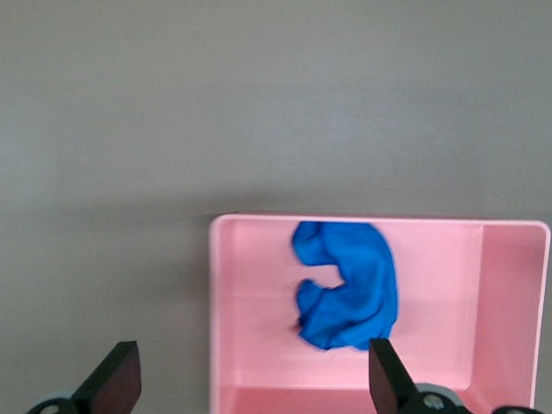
Point to the pink bin. (503, 295)
